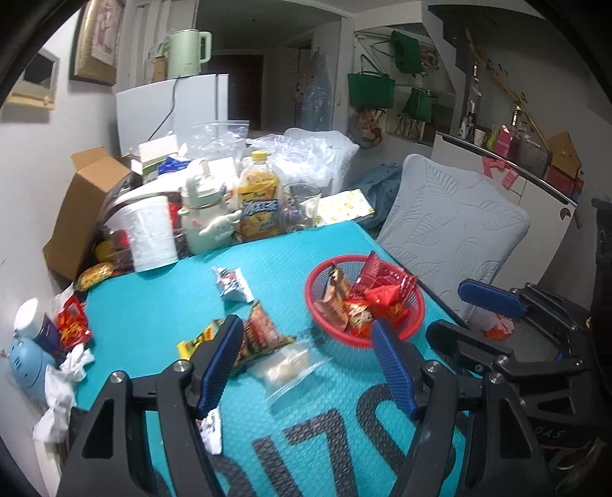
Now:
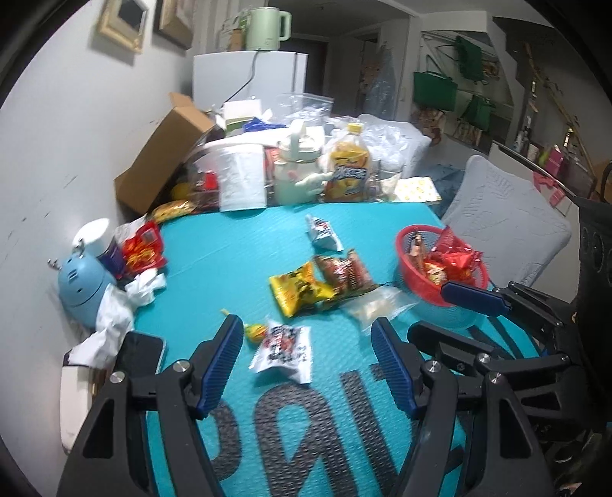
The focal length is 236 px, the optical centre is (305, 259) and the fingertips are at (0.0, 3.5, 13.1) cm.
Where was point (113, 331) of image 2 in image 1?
[59, 409]
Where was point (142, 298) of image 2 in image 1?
[76, 375]
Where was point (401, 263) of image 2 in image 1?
[312, 313]
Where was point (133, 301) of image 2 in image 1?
[70, 379]
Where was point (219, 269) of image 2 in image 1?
[136, 339]
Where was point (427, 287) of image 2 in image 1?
[342, 337]
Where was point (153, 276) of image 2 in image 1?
[81, 352]
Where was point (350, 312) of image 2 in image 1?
[258, 374]
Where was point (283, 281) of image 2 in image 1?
[187, 349]
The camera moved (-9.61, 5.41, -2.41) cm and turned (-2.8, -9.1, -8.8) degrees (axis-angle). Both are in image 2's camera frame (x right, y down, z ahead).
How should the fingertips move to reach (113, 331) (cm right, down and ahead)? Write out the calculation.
In image 1: (59, 409)
Lens distortion: too large to triangulate
Depth ≈ 20.4 cm
Right of the camera ≈ -23.3 cm
Down from the camera ≈ 8.8 cm
Offset = (right, down, depth) - fingertips = (-23.3, 8.8, 20.4) - (0.0, 3.5, 13.1) = (-23.3, 5.3, 7.3) cm
Between the fingers? no
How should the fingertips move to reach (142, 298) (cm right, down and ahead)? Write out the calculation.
In image 1: (76, 375)
Lens distortion: too large to triangulate
Depth ≈ 25.9 cm
Right of the camera ≈ -21.9 cm
Down from the camera ≈ 5.3 cm
Offset = (right, down, depth) - fingertips = (-21.9, 5.3, 25.9) - (0.0, 3.5, 13.1) = (-21.9, 1.8, 12.8) cm
Between the fingers? no
